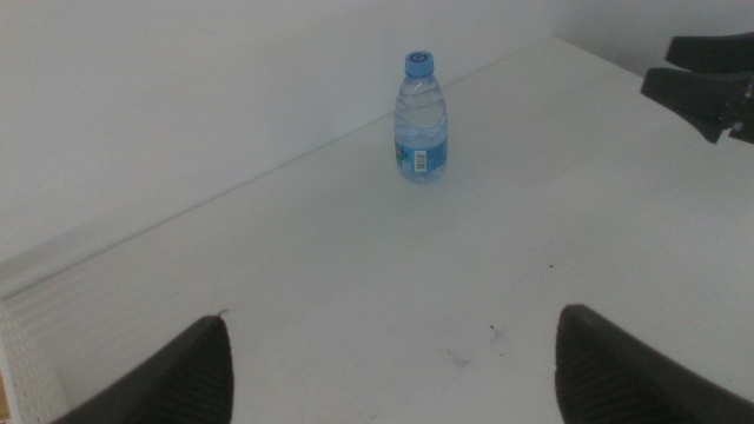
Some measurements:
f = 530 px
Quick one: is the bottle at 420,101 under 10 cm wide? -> yes
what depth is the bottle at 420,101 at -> I'd say 0.601 m.
